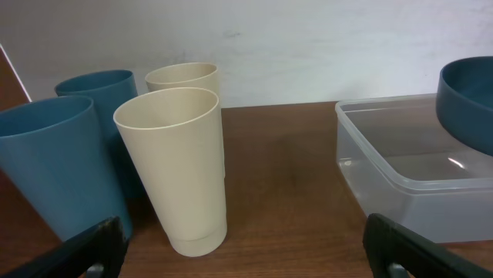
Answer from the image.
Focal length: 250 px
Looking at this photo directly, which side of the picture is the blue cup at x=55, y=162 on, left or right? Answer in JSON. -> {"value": "left"}
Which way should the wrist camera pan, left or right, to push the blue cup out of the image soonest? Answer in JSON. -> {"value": "right"}
